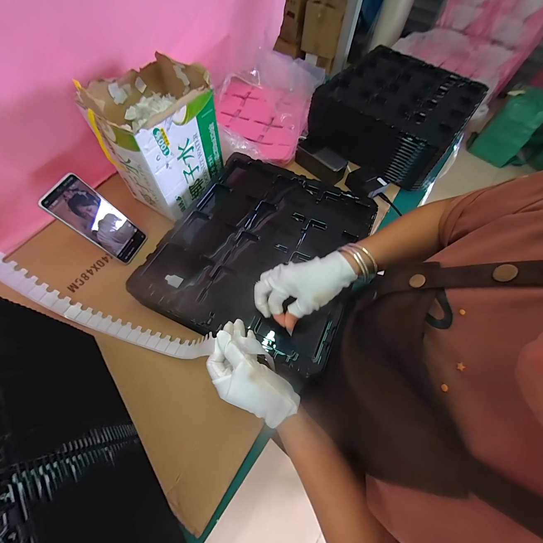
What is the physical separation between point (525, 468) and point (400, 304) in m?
0.155

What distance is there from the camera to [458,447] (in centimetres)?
19.8

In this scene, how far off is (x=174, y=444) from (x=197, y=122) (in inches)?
21.43

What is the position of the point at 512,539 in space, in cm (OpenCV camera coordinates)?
(15.6, 17.4, 16.2)

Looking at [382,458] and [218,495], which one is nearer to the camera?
[382,458]

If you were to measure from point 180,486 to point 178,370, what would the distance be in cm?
16.2

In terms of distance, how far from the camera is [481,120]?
185.3cm

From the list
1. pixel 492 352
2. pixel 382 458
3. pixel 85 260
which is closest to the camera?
pixel 492 352

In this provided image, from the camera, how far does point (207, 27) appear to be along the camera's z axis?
0.703 metres

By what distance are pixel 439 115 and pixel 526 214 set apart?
1.770 ft

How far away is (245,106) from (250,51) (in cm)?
18.6

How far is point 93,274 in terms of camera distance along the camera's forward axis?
49.5 centimetres

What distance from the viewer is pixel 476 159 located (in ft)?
6.286

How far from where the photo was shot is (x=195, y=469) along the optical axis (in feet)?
1.205

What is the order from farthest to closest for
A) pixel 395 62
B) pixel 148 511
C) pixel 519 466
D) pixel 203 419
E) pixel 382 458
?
1. pixel 395 62
2. pixel 203 419
3. pixel 148 511
4. pixel 382 458
5. pixel 519 466

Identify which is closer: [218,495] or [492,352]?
[492,352]

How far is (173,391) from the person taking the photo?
1.398ft

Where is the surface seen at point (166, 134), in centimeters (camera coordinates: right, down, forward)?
(-17.4, -22.6, 41.2)

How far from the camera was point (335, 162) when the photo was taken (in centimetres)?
61.1

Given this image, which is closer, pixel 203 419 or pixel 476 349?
pixel 476 349

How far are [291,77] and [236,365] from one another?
0.804 meters

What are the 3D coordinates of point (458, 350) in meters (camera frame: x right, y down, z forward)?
(0.172, 0.072, 0.229)

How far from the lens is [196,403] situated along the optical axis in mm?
429
